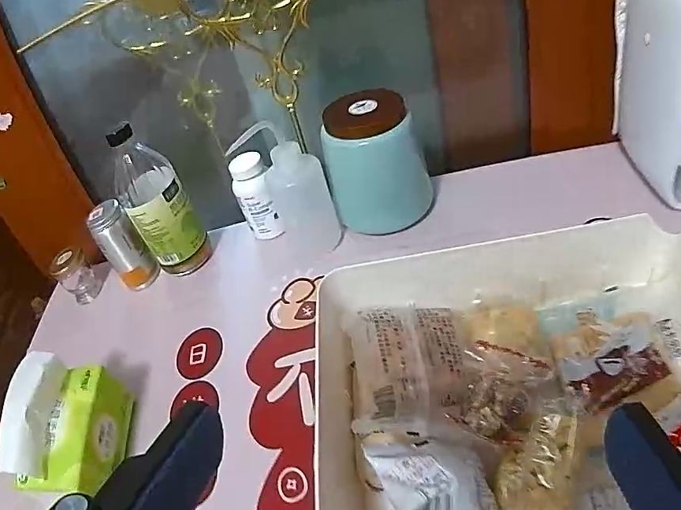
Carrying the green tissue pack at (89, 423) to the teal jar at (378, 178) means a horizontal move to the right in the frame.
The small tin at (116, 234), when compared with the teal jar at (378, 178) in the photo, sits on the left.
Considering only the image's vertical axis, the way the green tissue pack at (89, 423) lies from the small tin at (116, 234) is down.
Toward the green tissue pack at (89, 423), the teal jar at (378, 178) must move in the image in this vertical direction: down.
